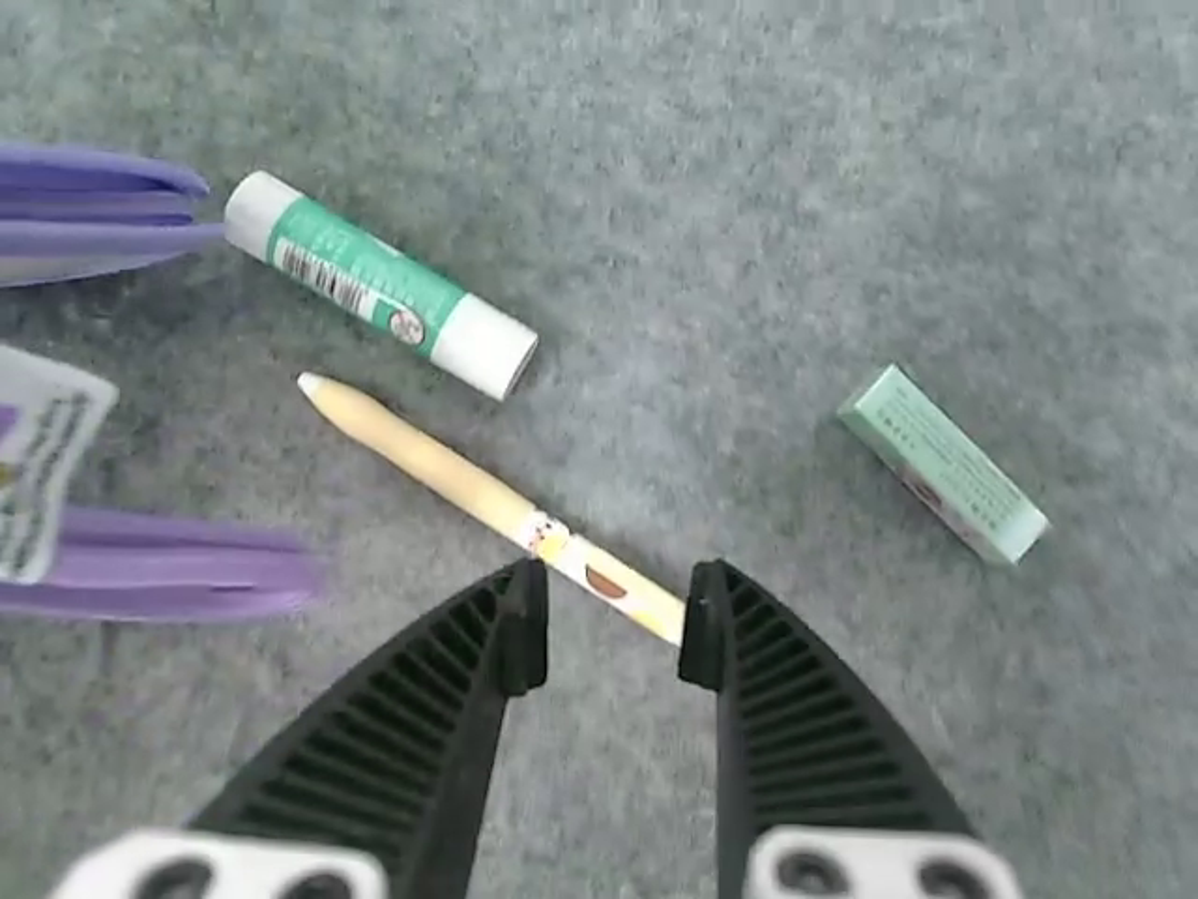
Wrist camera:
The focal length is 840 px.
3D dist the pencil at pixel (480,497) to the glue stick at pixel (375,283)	6.0 cm
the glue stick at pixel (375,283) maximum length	8.7 cm
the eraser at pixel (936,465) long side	6.3 cm
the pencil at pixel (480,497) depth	22.2 cm
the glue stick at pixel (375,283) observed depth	21.4 cm
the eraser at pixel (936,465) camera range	22.9 cm
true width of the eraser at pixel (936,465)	2.2 cm
